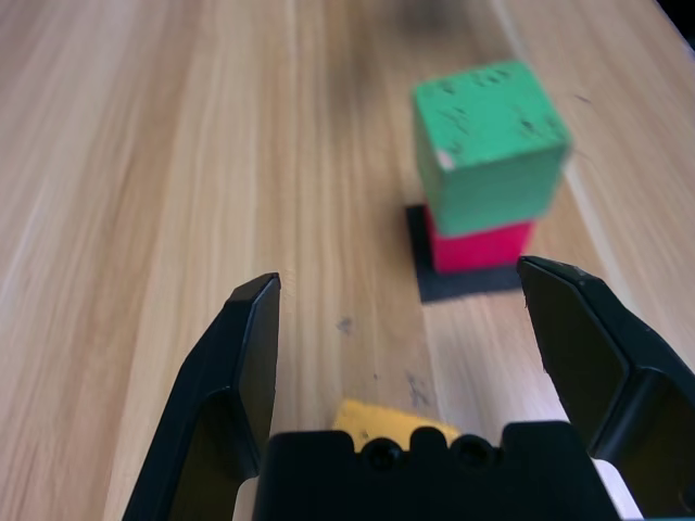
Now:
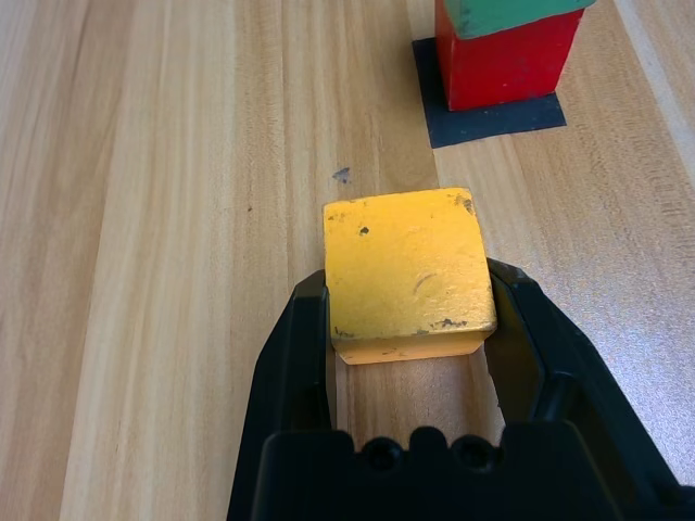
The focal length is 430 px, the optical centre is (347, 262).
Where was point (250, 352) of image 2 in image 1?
hidden
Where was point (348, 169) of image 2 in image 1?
[349, 321]
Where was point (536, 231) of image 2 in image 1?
[509, 387]
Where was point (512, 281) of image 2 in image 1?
on the gripper
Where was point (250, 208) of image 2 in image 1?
hidden
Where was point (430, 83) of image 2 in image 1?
[420, 245]
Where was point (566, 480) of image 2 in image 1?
on the gripper
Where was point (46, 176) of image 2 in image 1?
[85, 310]
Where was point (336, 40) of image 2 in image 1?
[341, 201]
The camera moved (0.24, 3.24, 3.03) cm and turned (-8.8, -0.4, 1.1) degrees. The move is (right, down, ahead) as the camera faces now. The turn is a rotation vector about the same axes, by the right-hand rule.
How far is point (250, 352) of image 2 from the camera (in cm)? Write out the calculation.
Same point in image 1: hidden, so can't triangulate
Estimated depth ≈ 14.6 cm
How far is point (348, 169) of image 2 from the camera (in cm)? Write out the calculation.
Same point in image 1: (349, 321)
Lens distortion: small
Corrected for the turn = (349, 321) rotated by (8.8, 0.4, -1.1) degrees = (352, 255)
Parallax in y = 255 - 169 = 86 px
Pixels from centre = 255 - 262 = -7 px
Depth = (focal length * move down - pixels from centre * move ahead) / parallax = (430 * 3.24 - (-7) * 3.03) / 86 = (1393.2 - (-21.21)) / 86 = 1414.41 / 86 = 16.4 cm
